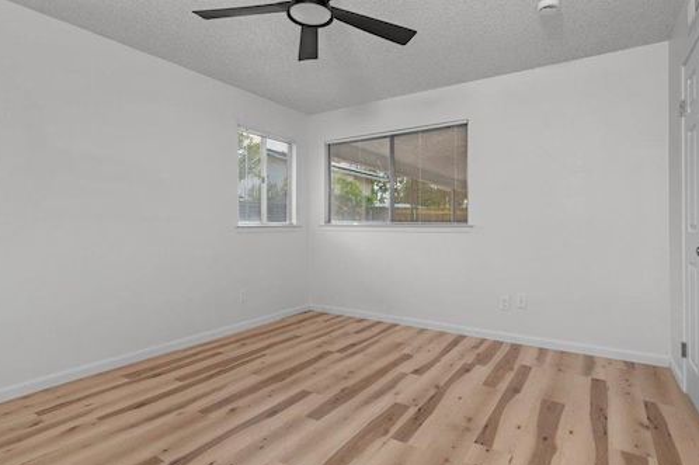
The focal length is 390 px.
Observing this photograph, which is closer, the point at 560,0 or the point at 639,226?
the point at 560,0

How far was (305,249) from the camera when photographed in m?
4.98

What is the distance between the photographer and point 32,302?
2.62 metres

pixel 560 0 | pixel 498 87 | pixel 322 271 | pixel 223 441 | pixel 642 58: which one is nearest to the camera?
pixel 223 441

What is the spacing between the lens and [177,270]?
3.51 m

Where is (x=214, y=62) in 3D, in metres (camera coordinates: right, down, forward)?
(-1.20, -1.50, 3.46)

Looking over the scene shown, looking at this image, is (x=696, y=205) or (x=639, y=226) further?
(x=639, y=226)

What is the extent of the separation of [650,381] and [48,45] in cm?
477

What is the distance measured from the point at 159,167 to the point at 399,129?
8.13ft

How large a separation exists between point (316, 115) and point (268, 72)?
1.35 m

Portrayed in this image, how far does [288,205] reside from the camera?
4855mm

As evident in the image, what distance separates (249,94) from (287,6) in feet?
7.55

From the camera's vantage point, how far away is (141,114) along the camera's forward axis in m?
3.22

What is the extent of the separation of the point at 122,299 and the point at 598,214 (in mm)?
3948

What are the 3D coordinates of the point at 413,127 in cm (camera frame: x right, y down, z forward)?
(69, -115, 426)

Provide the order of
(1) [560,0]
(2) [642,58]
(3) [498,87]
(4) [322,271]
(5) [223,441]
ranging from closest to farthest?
(5) [223,441] < (1) [560,0] < (2) [642,58] < (3) [498,87] < (4) [322,271]

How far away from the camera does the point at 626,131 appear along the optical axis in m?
3.17

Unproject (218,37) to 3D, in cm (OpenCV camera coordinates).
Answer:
(-101, -150, 301)

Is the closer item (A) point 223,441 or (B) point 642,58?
(A) point 223,441

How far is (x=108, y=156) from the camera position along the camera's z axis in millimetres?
3016

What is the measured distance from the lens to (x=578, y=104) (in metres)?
3.36

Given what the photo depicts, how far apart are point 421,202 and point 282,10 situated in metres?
2.65

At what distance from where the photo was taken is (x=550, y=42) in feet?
10.1
